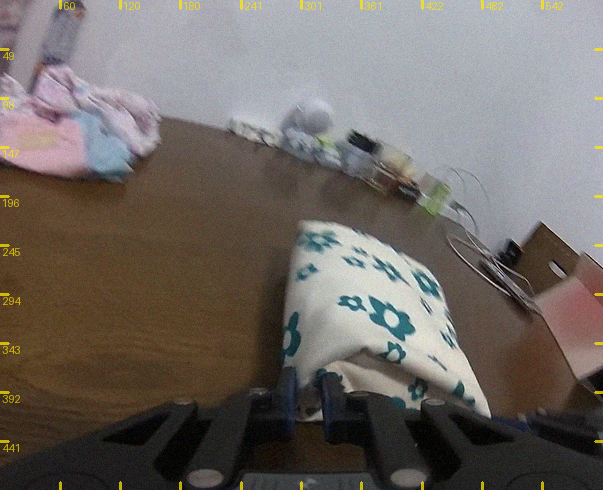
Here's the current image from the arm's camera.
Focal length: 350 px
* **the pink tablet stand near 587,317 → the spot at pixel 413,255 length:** 16.1 in
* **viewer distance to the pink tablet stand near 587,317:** 19.5 in
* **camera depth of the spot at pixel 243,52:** 24.0 in
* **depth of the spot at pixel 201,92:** 24.5 in
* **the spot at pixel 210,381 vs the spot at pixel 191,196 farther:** The spot at pixel 191,196
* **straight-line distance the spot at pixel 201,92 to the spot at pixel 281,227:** 16.5 in
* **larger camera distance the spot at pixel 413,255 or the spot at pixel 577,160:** The spot at pixel 577,160
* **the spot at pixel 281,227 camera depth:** 14.7 in
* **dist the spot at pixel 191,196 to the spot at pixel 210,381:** 8.9 in
